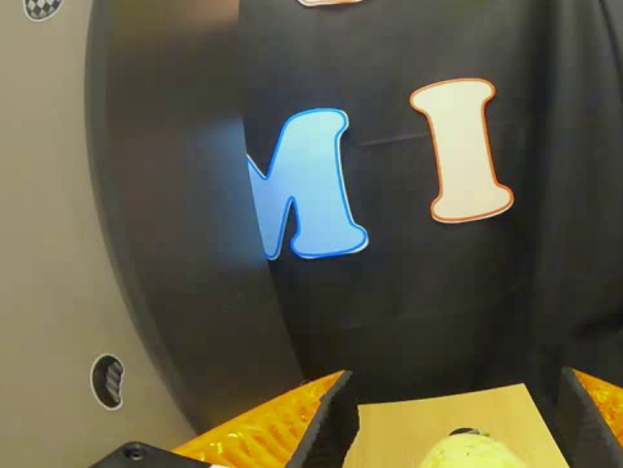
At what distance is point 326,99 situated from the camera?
765 mm

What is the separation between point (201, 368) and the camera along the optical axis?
0.386 metres

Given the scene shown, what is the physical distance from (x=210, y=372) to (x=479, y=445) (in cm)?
38.2

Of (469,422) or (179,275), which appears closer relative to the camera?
(179,275)

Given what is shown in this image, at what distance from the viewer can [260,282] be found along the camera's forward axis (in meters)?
0.605

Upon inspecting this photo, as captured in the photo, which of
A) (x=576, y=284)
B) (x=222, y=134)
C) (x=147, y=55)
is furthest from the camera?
(x=576, y=284)

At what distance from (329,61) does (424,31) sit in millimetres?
207

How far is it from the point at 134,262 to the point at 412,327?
645 millimetres

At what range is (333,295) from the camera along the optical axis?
82.8 cm

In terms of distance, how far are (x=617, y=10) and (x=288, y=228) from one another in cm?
82.9

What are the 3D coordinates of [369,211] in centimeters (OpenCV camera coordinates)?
(11.2, -4.9, 79.0)

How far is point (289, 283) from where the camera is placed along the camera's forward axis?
0.828 meters

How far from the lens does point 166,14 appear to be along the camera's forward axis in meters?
0.348

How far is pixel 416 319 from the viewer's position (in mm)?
818

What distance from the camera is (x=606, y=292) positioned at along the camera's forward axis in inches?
26.09

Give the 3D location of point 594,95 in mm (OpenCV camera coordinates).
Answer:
(533, -313, 618)

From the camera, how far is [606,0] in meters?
0.540

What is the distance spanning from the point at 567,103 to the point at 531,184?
0.676 ft

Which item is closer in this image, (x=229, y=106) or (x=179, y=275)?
(x=179, y=275)

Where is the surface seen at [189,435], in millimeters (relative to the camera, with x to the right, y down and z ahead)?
(-136, 213, 345)

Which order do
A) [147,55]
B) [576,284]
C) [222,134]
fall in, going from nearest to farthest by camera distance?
1. [147,55]
2. [222,134]
3. [576,284]

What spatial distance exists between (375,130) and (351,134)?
0.158 feet
